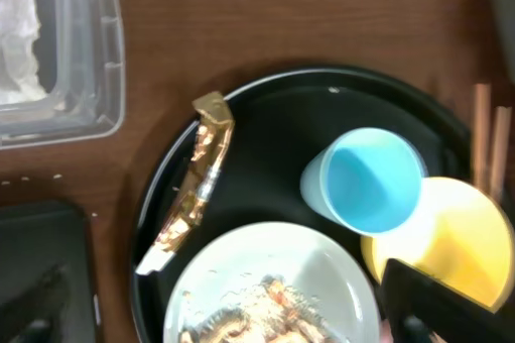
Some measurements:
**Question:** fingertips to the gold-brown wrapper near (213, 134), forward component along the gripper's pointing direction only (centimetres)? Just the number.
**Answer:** 19.1

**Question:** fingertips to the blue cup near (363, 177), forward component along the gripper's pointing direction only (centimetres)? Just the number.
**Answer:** 18.5

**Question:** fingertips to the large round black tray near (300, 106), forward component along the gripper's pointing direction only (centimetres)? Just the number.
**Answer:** 24.6

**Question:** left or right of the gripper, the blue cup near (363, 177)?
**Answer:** right

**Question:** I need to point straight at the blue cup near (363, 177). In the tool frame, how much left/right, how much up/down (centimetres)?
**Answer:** 12.0 to the right / 6.8 down

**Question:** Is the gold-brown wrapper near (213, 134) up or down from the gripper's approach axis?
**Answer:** down

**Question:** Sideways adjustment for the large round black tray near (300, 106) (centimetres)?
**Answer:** 7.1 to the right

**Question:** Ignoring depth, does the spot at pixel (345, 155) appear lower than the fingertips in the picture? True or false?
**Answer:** false

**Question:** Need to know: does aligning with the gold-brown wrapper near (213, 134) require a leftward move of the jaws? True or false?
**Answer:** true

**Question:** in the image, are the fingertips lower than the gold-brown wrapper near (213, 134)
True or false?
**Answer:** true

